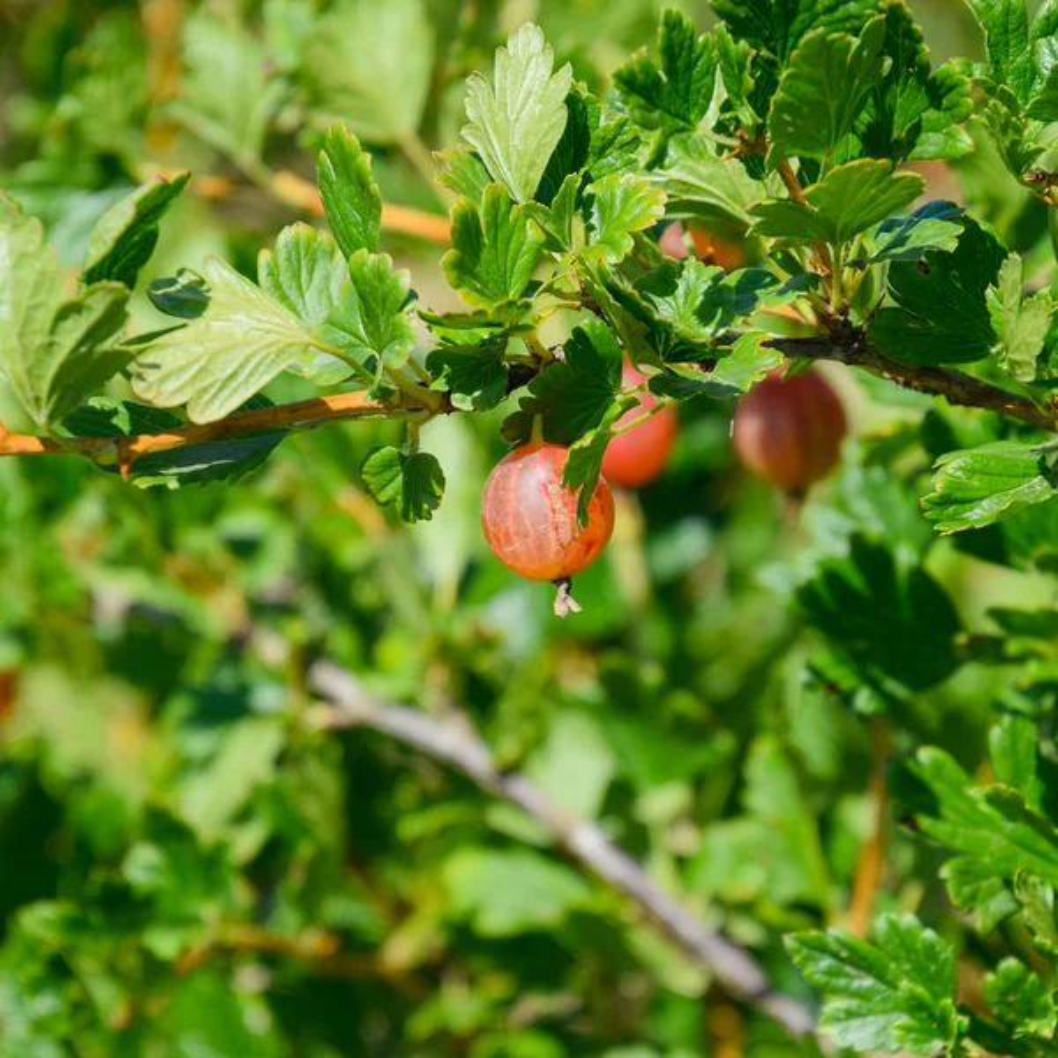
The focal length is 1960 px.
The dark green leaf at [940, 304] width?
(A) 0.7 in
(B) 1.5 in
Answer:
A
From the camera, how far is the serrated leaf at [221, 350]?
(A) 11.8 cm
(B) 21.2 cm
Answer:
B
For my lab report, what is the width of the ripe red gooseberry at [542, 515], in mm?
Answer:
16 mm
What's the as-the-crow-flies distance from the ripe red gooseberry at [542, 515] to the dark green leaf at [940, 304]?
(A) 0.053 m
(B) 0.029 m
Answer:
A
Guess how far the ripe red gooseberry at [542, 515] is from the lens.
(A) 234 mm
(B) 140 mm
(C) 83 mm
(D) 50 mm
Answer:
A
